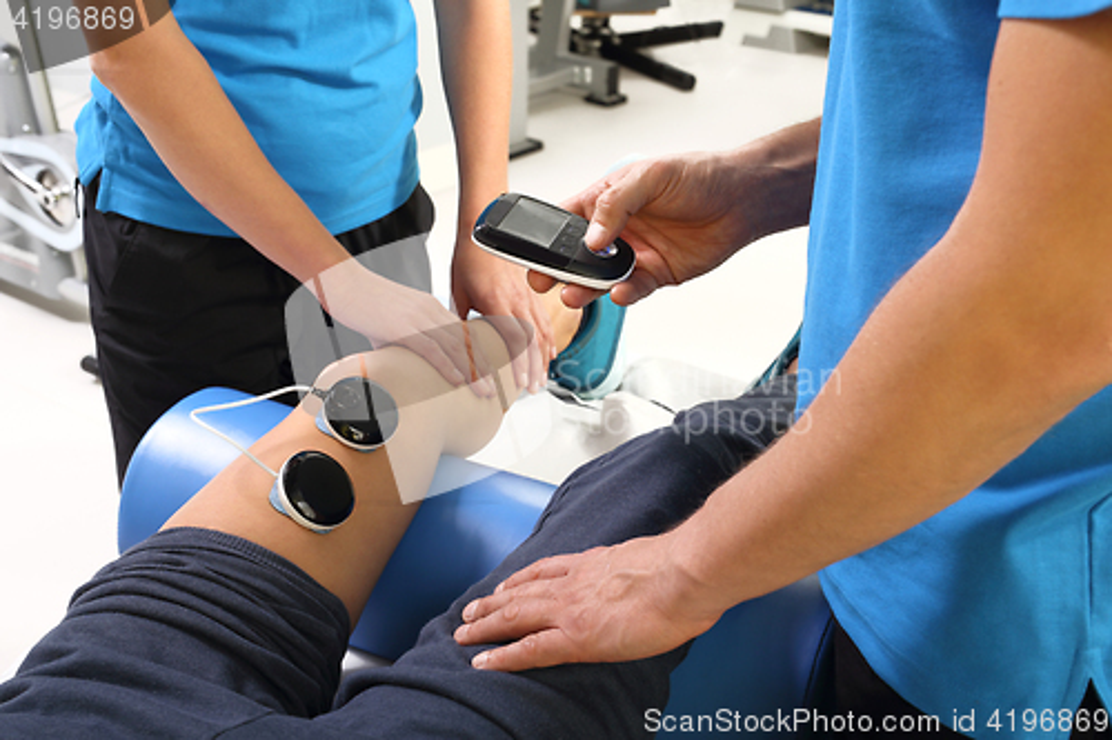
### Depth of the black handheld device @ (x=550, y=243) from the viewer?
about 38.4 inches

